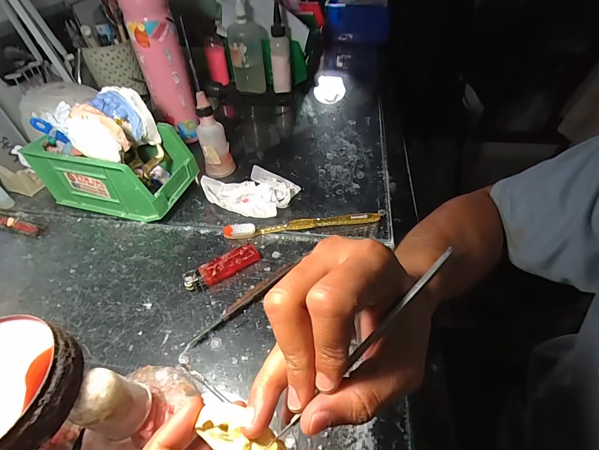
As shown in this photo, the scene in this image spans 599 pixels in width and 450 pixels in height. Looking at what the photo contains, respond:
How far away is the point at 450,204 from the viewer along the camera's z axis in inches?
13.77

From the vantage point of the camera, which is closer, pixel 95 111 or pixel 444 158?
pixel 95 111

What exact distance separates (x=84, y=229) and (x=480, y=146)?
1.682m

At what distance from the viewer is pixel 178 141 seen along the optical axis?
423mm

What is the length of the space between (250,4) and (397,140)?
2.649 feet

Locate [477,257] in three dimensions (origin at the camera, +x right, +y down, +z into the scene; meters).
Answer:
(0.168, 0.030, 0.305)

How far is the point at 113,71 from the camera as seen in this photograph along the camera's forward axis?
0.591 meters

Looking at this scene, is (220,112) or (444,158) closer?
(220,112)

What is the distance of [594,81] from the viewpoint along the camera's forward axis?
636 mm

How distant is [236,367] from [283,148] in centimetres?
57.9

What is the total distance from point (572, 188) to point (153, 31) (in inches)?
19.91

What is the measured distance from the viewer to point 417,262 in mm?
251

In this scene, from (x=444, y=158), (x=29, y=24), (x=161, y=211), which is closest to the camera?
(x=161, y=211)

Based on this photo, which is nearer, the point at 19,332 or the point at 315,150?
the point at 19,332

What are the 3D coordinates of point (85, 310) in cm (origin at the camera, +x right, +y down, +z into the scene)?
(-21.8, 8.7, 32.8)

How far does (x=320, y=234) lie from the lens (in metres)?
0.388

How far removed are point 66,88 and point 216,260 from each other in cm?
41.2

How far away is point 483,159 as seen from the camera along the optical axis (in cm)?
162.0

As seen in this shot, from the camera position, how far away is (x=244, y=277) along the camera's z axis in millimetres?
351

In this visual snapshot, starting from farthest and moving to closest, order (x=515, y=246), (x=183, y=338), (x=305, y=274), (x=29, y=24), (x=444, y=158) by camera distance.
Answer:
(x=444, y=158) → (x=29, y=24) → (x=515, y=246) → (x=183, y=338) → (x=305, y=274)

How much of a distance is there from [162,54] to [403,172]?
0.373m

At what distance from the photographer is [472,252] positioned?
300mm

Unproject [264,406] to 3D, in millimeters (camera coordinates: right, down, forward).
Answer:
(-17, 88, 157)
